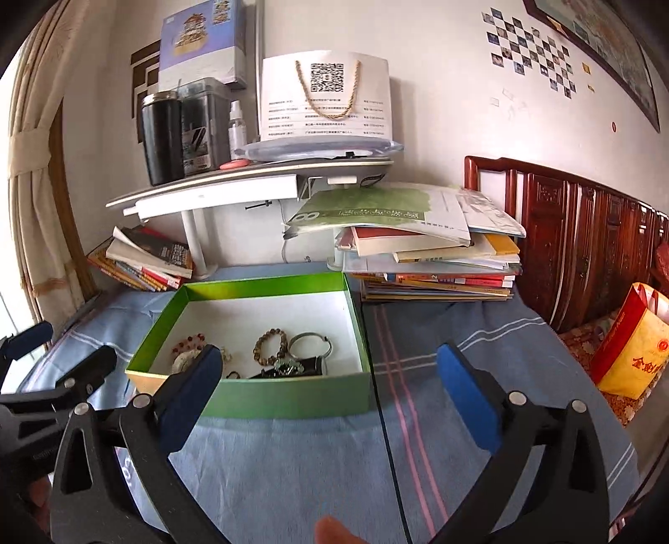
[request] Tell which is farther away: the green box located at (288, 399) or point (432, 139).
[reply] point (432, 139)
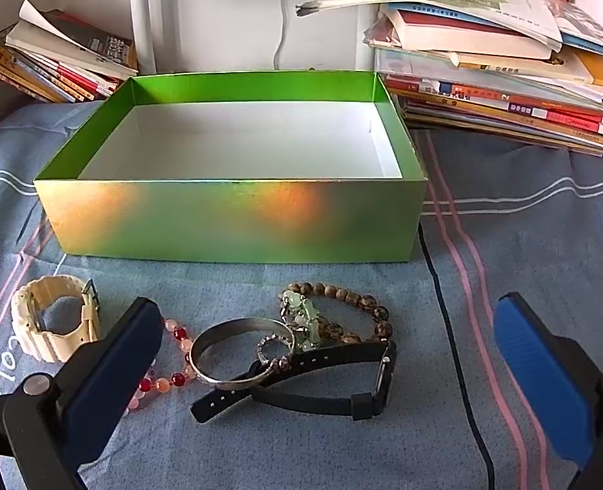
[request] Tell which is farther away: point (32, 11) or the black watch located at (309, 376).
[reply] point (32, 11)
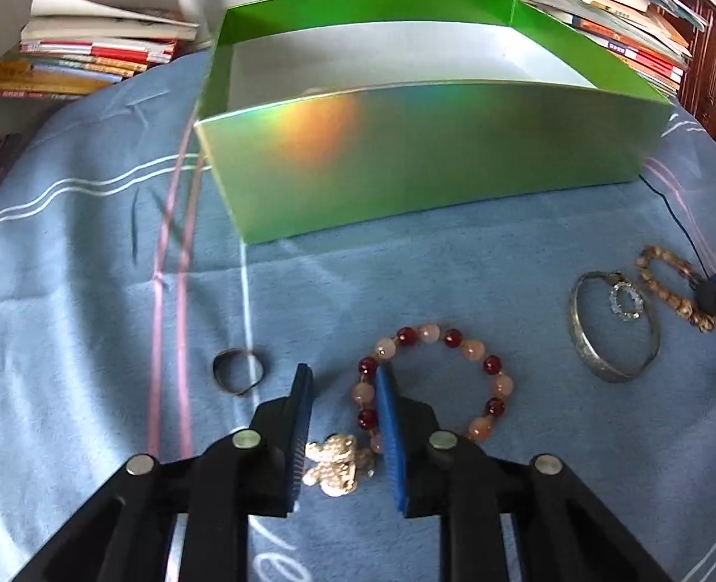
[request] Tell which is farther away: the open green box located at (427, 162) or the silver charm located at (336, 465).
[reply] open green box
